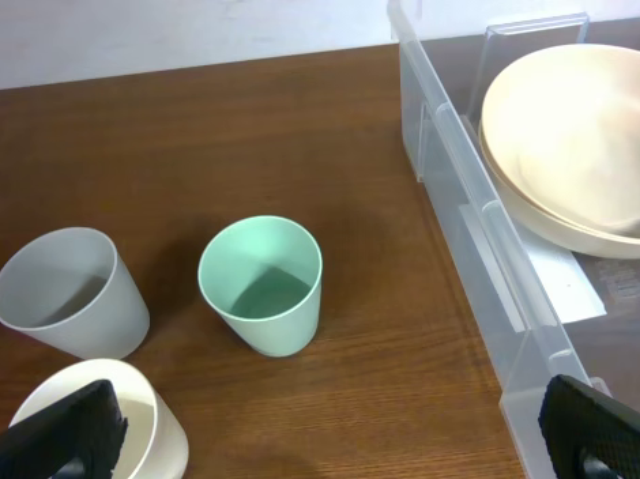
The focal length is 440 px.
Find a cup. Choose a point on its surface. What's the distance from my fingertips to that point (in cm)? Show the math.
Where the fingertips would meet: pixel (331, 402), depth ≈ 9.5 cm
Cup: pixel (67, 300), depth ≈ 32.8 cm
Forward = object depth - fingertip depth = 32.8 - 9.5 = 23.3 cm
Right of the fingertips ≈ -20.0 cm
Down from the fingertips ≈ 0.7 cm
Total distance = sqrt(forward^2 + right^2 + down^2) = sqrt(23.3^2 + (-20.0)^2 + 0.7^2) = 30.7 cm
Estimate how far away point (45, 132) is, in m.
0.498
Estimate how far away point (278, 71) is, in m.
0.538
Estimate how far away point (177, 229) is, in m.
0.402
